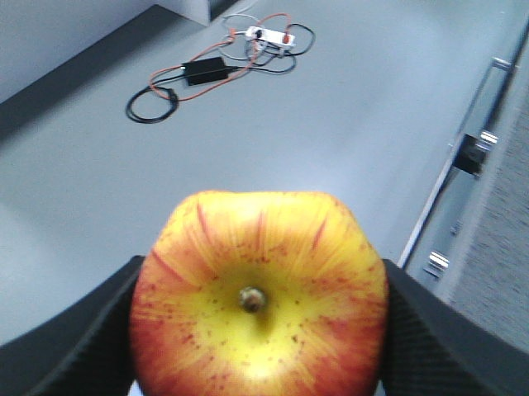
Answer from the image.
[request] Tell me how wide the black adapter at (207, 70) is. (in meters)
[reply] 0.10
[request] What is the longest dimension of the black adapter at (207, 70)? (in meters)
[reply] 0.18
